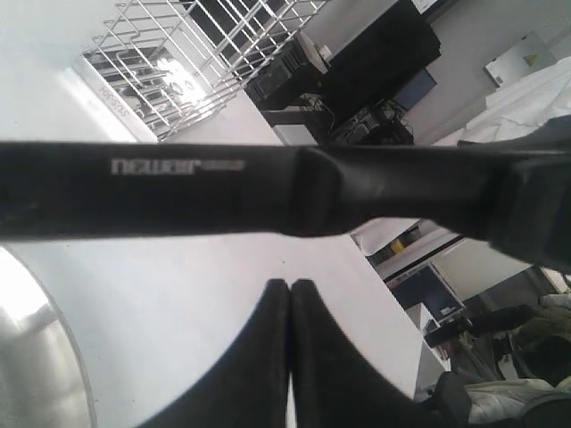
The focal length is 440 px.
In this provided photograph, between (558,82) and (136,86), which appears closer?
(136,86)

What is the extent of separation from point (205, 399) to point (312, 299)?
0.041 m

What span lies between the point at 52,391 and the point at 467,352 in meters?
3.547

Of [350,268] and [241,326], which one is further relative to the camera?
[350,268]

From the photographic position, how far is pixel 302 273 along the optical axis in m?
0.477

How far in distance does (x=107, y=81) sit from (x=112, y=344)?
228mm

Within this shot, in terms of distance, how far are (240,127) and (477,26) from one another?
373.5 centimetres

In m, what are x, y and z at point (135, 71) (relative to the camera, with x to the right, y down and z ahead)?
(-0.147, -0.120, 0.435)

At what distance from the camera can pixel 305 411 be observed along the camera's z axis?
0.063m

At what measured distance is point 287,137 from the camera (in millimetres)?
2308

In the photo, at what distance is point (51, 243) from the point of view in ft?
0.861

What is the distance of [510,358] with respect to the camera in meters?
3.575

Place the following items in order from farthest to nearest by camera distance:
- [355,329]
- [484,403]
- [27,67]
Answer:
1. [484,403]
2. [355,329]
3. [27,67]

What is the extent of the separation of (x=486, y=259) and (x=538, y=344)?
2.479 feet

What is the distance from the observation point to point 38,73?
340 millimetres

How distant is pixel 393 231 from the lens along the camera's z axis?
7.220 feet

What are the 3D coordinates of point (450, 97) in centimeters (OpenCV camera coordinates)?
(145.6, -84.7, 388.6)

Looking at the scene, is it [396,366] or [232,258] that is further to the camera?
[396,366]

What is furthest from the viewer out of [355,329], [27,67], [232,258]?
[355,329]

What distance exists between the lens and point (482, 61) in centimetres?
373.6

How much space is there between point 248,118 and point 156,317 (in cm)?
37.0

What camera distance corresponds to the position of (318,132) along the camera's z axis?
332.7 cm

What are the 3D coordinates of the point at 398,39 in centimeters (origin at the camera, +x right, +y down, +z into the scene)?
(89.1, -120.8, 345.8)
